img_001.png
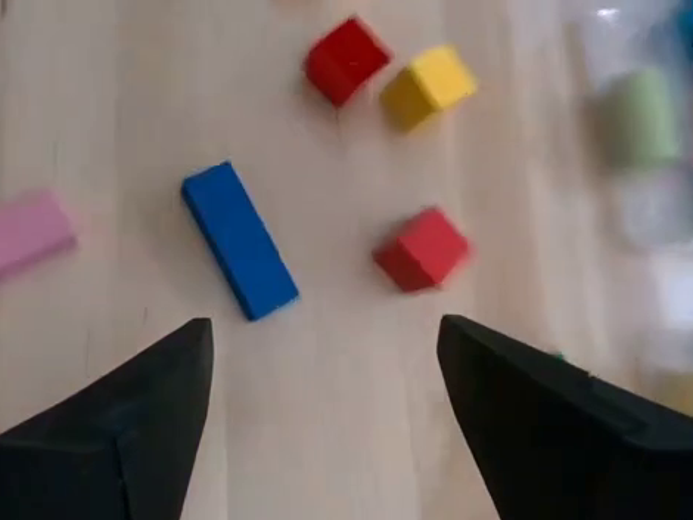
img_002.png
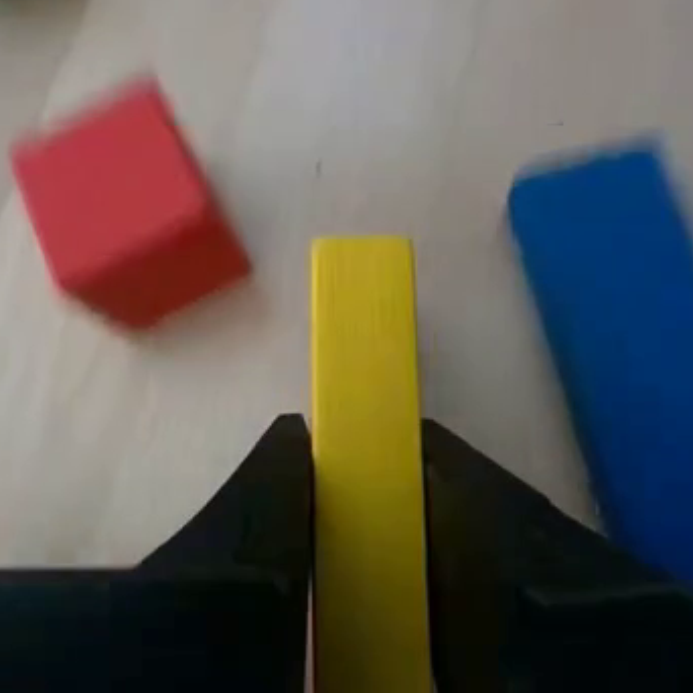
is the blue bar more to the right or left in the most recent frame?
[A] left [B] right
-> B
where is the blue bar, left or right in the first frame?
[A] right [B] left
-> B
